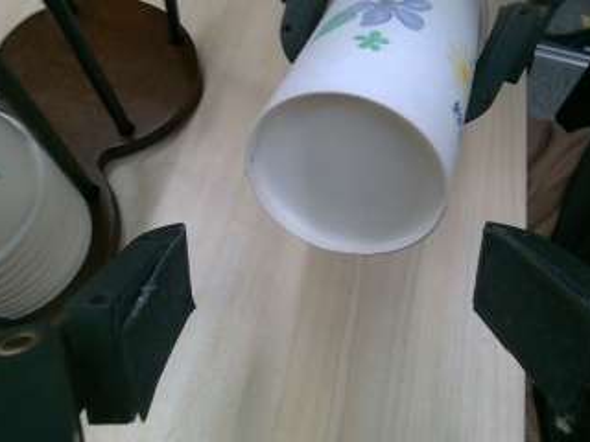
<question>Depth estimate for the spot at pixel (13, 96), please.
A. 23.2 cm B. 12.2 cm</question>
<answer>B. 12.2 cm</answer>
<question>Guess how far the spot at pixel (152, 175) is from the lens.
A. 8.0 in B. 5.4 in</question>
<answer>A. 8.0 in</answer>
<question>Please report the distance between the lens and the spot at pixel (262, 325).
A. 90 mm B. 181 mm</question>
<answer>B. 181 mm</answer>
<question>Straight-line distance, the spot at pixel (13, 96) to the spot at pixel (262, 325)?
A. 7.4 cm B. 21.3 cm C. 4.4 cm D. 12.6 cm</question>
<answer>D. 12.6 cm</answer>
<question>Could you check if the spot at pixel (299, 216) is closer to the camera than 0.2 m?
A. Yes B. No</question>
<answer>A. Yes</answer>
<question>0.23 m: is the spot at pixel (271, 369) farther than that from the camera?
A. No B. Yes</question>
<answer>A. No</answer>
